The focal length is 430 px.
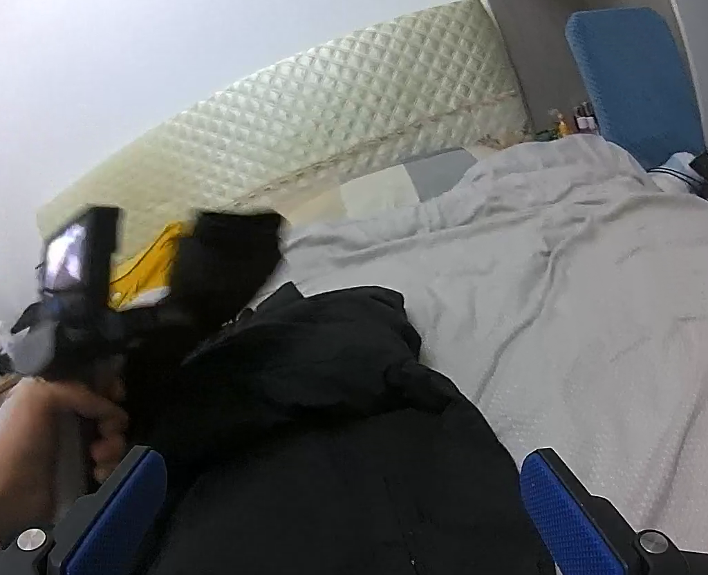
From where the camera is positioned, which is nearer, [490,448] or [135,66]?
[490,448]

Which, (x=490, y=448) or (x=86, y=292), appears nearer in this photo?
(x=86, y=292)

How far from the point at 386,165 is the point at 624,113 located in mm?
712

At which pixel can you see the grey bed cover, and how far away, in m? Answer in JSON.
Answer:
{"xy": [653, 350], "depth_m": 0.321}

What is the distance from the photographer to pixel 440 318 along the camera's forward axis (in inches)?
20.96

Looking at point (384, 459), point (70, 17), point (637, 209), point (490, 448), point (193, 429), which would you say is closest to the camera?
point (490, 448)

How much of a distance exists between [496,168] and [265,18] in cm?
90.2

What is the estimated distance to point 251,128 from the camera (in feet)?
4.034

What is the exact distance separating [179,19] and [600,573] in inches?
61.98

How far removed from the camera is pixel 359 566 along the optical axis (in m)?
0.220

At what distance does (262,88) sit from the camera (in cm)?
118.7

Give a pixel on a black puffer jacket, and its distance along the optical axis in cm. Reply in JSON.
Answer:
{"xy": [342, 488], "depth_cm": 28.8}

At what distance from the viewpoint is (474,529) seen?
0.724 feet

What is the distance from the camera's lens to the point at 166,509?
315mm

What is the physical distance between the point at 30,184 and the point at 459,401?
5.868 ft

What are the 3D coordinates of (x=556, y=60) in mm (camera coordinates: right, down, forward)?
(676, -772, 1152)

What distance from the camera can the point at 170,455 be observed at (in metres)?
0.344

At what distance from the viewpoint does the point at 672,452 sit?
0.722 feet

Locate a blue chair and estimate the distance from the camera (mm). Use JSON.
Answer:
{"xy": [626, 73], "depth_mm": 768}

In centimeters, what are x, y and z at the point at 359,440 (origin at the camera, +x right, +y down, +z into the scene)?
(0.5, 12.5, 33.0)
